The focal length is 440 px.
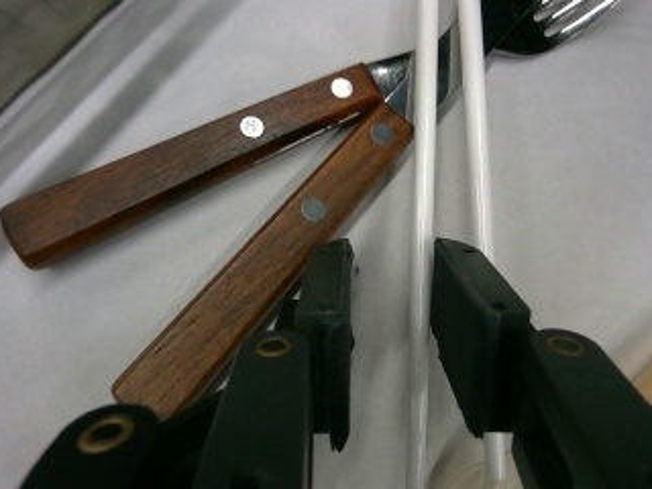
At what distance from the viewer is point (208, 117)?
125mm

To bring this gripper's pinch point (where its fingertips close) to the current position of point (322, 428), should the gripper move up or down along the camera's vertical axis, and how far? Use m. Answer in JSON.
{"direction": "down", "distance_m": 0.023}

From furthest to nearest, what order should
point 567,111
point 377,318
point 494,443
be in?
point 567,111 > point 377,318 > point 494,443

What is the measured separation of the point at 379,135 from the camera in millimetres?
116

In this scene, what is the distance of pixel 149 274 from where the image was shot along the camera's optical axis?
114 millimetres

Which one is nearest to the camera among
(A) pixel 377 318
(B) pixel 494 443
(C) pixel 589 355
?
(C) pixel 589 355

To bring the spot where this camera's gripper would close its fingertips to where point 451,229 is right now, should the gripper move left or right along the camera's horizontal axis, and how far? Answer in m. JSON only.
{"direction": "right", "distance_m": 0.018}

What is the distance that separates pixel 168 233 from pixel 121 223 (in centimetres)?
1.1

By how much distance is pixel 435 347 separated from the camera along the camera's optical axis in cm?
11.6

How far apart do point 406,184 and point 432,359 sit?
49 mm

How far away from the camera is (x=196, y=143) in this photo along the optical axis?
4.43 inches

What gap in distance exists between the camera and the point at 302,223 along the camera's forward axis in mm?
109

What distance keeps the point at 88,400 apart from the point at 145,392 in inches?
0.74

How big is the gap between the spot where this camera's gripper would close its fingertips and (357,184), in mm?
25

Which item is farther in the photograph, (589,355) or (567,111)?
(567,111)

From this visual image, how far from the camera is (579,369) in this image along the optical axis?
61 millimetres

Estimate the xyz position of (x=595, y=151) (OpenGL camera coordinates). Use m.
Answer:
(0.086, 0.030, -0.134)

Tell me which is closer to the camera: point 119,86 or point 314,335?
point 314,335

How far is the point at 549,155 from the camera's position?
13.2cm

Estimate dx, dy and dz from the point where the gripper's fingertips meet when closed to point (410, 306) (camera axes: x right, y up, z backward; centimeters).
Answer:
(0.5, -0.9, -0.4)

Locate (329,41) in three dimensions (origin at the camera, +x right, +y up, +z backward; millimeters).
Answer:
(1, 62, -134)

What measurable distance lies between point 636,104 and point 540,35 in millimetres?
40

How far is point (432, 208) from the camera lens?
12.3cm

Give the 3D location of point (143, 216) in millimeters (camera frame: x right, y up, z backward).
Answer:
(-45, 7, -113)

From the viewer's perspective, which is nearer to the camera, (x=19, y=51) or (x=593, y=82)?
(x=19, y=51)

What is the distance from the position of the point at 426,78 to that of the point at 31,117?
107 mm

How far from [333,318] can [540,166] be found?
0.096 meters
